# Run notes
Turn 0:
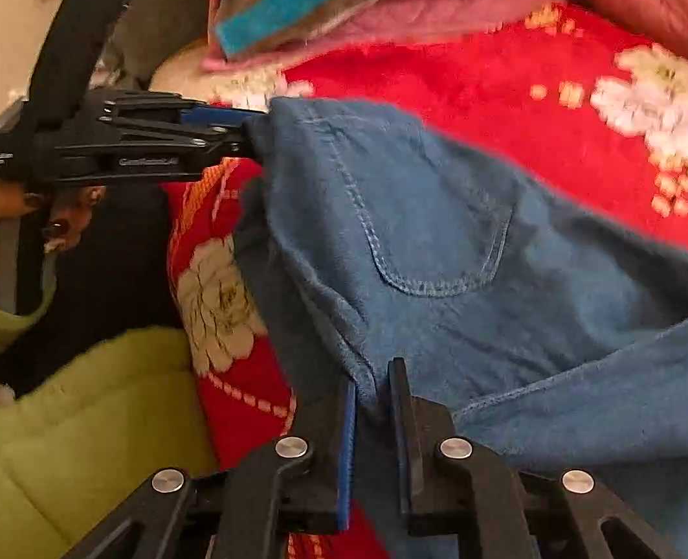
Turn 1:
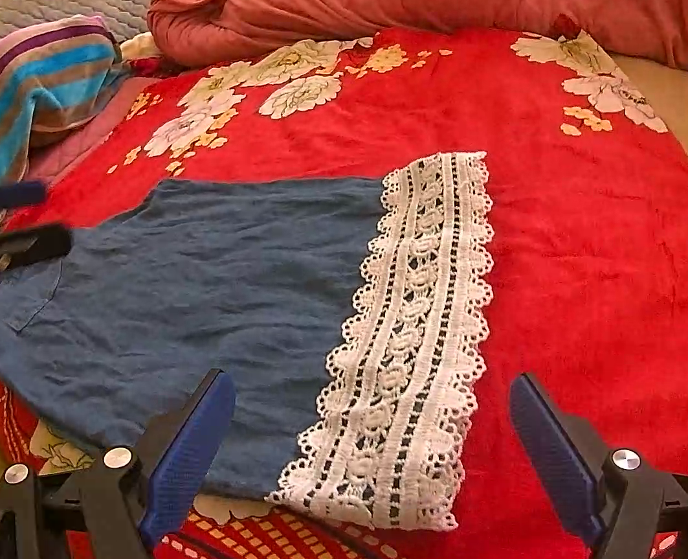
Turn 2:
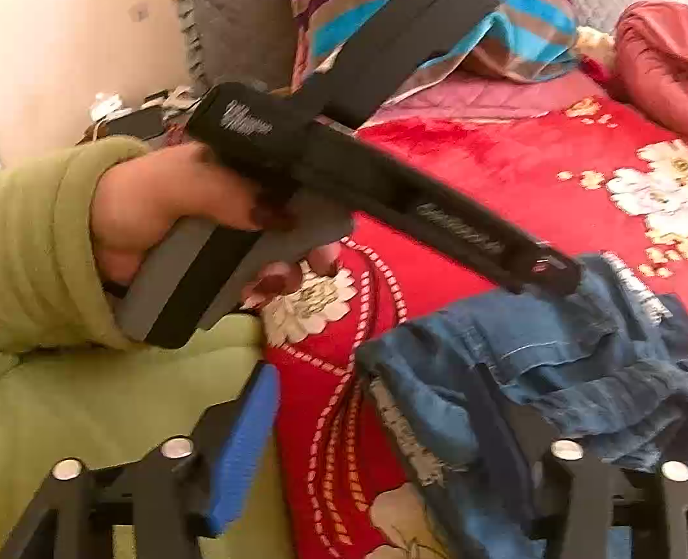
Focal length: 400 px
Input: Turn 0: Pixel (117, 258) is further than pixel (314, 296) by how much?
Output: By about 137 millimetres.
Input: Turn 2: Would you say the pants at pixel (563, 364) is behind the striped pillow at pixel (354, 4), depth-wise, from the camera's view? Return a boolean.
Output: false
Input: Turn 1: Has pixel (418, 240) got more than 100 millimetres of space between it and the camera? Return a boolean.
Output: true
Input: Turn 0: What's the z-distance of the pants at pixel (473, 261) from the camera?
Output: Approximately 146 millimetres.
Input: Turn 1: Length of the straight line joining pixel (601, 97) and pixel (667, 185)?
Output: The distance is about 134 millimetres.
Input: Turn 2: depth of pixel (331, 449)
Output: It's about 215 millimetres away.
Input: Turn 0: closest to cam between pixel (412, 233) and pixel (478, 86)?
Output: Pixel (412, 233) is nearer the lens.
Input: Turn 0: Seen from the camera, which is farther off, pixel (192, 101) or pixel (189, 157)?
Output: Pixel (192, 101), by depth.
